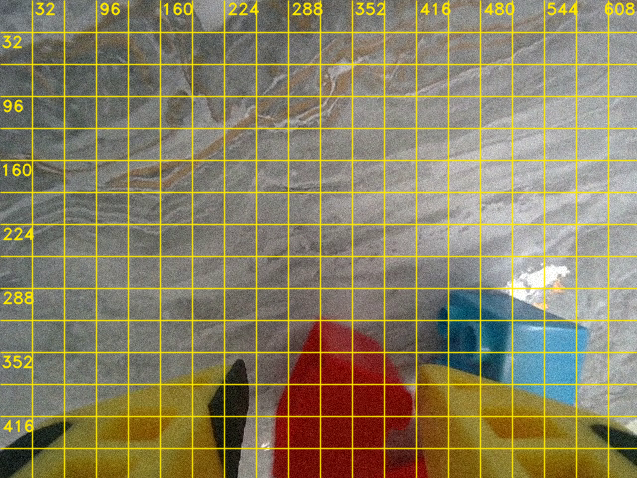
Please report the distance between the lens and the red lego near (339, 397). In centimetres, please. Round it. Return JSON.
{"value_cm": 8}
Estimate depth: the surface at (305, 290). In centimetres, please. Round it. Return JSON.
{"value_cm": 11}
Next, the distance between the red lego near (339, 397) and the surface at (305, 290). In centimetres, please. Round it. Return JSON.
{"value_cm": 4}
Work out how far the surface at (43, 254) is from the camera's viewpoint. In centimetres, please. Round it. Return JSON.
{"value_cm": 10}
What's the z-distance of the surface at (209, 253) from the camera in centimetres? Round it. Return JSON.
{"value_cm": 11}
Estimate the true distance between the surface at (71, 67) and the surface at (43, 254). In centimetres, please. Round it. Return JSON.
{"value_cm": 5}
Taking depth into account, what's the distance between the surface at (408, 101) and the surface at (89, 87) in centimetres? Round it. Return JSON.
{"value_cm": 9}
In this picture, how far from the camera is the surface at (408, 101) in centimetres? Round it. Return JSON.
{"value_cm": 11}
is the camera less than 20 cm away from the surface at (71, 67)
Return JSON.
{"value": true}
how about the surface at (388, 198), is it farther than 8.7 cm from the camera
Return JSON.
{"value": true}
